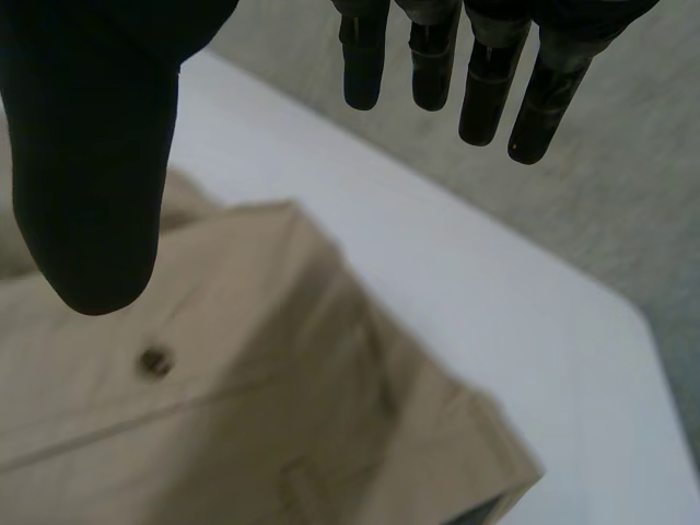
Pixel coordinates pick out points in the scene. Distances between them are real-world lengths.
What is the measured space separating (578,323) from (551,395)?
149 mm

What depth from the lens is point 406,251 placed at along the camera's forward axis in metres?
0.611

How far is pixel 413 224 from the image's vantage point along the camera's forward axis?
652 millimetres

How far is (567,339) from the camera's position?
603mm

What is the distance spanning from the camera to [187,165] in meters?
0.560

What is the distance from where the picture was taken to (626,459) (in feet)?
1.649

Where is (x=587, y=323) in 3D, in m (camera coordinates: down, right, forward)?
(0.096, 0.359, 0.636)

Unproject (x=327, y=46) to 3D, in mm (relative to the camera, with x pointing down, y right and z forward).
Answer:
(-341, -30, 688)

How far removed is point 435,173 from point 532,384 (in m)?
0.352

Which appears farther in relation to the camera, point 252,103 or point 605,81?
point 252,103

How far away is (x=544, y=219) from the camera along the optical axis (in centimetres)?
66.8

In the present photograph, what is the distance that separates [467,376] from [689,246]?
1.266ft

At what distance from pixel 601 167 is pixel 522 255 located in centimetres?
16.9

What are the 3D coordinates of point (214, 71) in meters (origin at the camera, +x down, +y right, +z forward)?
(-0.331, -0.232, 0.758)

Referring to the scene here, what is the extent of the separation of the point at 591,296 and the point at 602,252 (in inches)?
2.90

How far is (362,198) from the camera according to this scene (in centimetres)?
64.9

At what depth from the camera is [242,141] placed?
0.639 metres

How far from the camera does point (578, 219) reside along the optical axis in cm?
64.8

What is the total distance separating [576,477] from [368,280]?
12.62 inches

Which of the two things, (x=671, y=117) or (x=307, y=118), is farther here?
(x=307, y=118)

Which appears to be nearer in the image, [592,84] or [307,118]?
[592,84]
